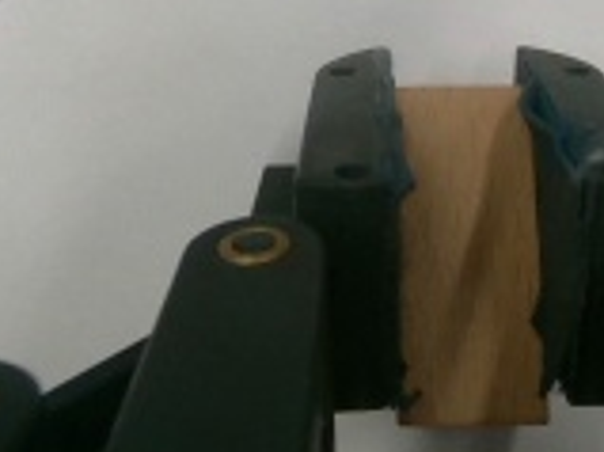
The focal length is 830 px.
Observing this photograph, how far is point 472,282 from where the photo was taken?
9.2cm

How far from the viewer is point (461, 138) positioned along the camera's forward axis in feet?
0.313

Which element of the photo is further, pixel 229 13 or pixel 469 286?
pixel 229 13

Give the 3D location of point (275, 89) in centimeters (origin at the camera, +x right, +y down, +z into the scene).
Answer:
(-0.3, -1.9, 11.3)

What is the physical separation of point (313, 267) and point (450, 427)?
1.20 inches

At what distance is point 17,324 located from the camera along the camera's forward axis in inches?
4.39

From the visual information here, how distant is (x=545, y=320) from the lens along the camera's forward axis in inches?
3.52

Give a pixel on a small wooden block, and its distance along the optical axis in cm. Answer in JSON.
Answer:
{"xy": [469, 252], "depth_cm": 9.3}

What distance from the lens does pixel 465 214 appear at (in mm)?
93

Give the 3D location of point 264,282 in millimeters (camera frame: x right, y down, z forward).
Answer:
(-3, 5, 73)

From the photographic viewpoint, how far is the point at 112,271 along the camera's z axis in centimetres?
11.1

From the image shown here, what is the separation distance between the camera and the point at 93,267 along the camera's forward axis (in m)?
0.112

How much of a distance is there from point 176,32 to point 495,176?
0.051 meters

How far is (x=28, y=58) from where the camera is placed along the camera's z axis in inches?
4.68

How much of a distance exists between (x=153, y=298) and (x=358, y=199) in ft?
0.133

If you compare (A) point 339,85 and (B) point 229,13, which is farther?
(B) point 229,13
